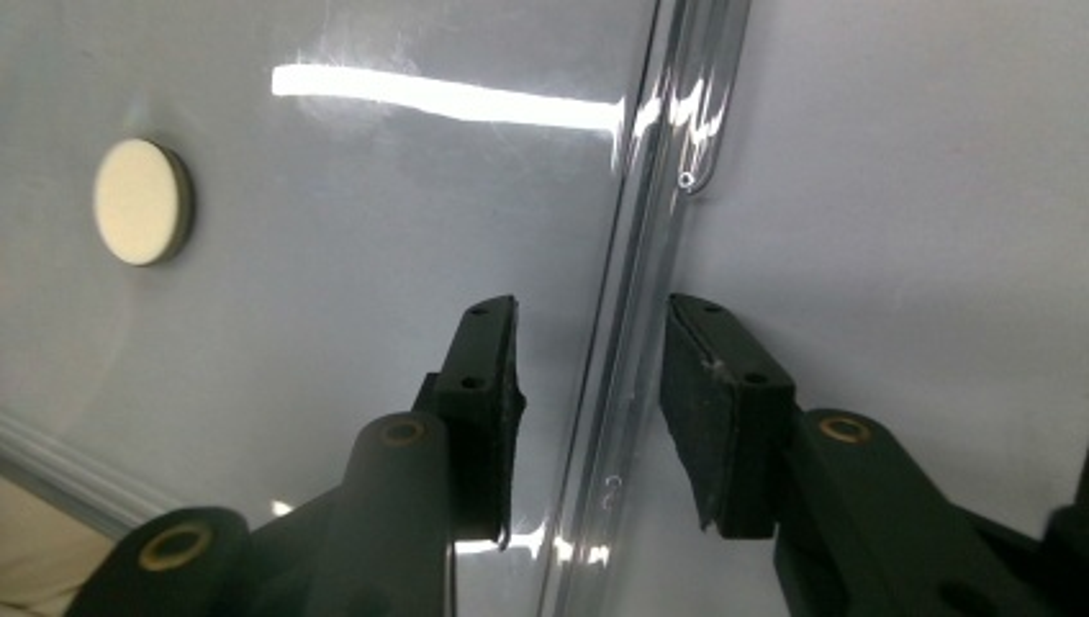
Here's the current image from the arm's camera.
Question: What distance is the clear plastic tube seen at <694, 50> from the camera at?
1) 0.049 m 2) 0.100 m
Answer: 2) 0.100 m

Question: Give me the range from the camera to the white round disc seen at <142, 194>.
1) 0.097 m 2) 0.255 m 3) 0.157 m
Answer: 3) 0.157 m

